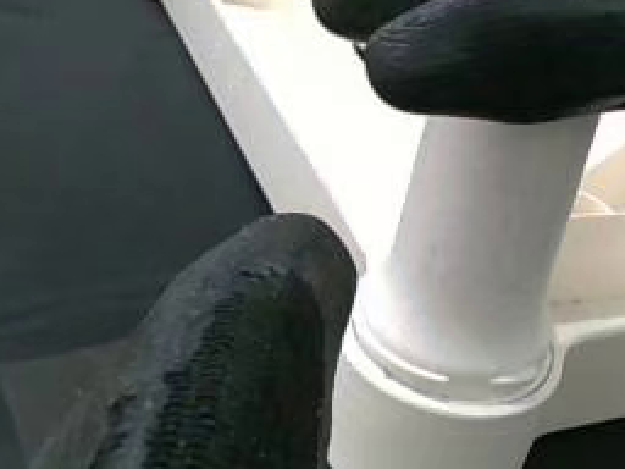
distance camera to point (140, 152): 368 mm
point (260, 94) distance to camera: 347 mm
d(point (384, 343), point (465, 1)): 91 mm
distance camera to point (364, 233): 262 mm
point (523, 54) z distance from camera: 158 mm
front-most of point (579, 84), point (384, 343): Point (579, 84)
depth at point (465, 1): 160 mm
